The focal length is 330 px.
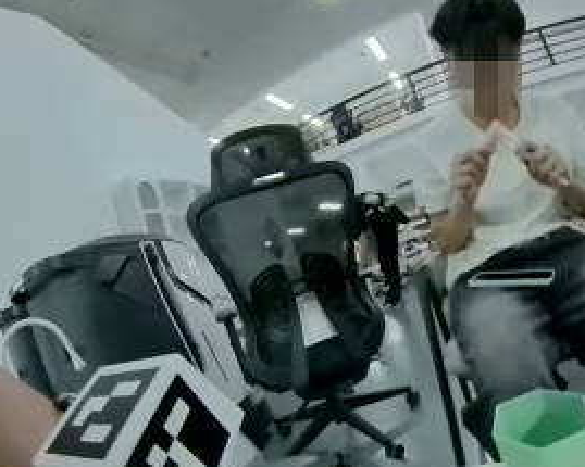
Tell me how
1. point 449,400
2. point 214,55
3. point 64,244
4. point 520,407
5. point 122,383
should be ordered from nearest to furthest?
point 122,383 → point 520,407 → point 449,400 → point 64,244 → point 214,55

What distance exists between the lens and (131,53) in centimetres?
514.5

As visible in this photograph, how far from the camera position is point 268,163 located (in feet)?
3.148

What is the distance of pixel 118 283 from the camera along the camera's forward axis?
3.652ft

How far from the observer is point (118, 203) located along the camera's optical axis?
2668mm

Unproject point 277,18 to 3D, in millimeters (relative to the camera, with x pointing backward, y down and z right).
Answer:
(-5230, -3616, -343)

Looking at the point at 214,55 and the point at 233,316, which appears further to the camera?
the point at 214,55

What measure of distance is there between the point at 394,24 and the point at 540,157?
6.018m

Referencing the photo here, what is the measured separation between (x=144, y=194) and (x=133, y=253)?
1.662m

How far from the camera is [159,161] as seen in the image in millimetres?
3317

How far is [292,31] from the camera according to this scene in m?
5.449

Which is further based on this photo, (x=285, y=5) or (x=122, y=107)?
(x=285, y=5)

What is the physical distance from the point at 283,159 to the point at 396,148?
483.6 centimetres

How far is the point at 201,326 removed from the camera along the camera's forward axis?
1.335 meters

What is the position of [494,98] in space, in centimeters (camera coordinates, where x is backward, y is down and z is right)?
(-66.3, -33.1, 45.1)

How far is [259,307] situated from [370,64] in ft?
18.925

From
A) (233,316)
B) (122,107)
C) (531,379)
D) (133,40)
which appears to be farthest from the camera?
(133,40)

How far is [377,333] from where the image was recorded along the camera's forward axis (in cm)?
104.1

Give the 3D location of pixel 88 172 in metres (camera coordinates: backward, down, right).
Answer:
(-2.510, -0.519, -1.628)

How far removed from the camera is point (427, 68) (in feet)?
16.657

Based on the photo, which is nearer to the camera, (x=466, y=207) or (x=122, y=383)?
(x=122, y=383)

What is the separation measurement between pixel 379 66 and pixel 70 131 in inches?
193.33

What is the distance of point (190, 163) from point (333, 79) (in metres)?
3.457
